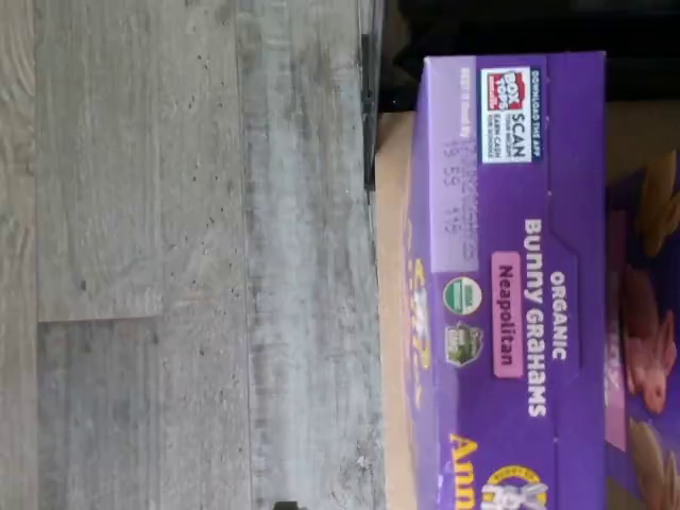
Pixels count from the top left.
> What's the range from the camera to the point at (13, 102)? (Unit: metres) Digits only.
0.449
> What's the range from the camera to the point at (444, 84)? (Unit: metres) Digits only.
0.168
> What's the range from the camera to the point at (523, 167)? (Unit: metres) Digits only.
0.165
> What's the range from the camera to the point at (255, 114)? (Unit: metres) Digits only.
0.448
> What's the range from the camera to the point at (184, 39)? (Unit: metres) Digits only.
0.452
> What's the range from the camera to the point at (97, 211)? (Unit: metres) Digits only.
0.443
